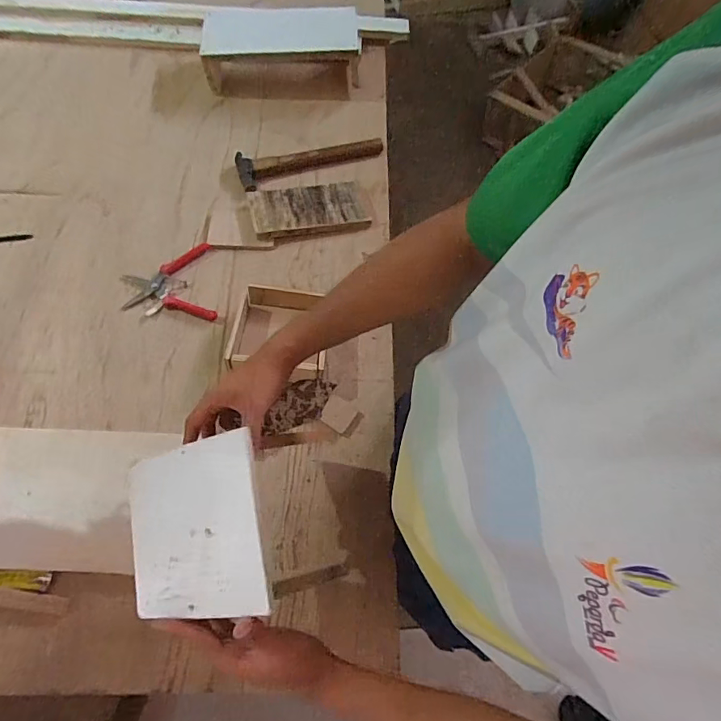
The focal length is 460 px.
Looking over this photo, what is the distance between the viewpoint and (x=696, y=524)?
0.600 feet

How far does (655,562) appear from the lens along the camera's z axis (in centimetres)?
19.5

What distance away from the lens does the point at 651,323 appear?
0.208 m

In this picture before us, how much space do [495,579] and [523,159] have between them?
1.034 feet

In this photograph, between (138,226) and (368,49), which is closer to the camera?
(138,226)

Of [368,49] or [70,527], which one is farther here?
[368,49]

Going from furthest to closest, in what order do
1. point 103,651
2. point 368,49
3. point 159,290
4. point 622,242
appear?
point 368,49 > point 159,290 > point 103,651 > point 622,242

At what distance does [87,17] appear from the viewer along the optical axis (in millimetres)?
1087

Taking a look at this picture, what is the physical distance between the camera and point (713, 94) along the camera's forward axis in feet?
0.701

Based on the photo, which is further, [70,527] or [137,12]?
[137,12]

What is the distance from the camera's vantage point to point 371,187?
90.2 cm

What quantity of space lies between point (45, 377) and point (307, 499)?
18.89 inches

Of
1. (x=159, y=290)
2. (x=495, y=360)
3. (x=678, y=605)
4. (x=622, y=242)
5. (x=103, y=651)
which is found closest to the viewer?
(x=678, y=605)

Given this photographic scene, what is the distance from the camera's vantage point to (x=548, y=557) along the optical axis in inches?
9.89

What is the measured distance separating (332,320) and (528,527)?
289 millimetres

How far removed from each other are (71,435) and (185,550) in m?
0.369

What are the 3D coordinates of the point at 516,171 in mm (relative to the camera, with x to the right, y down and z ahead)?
(126, -153, 369)

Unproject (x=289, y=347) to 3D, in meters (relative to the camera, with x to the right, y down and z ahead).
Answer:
(-0.075, -0.014, 0.482)

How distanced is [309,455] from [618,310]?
0.535 metres

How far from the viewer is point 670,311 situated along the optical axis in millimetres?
202

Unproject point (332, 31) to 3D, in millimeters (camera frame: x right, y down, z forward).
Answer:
(-65, -767, 1064)

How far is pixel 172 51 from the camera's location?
109.8cm

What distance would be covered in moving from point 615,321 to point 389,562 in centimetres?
52.9
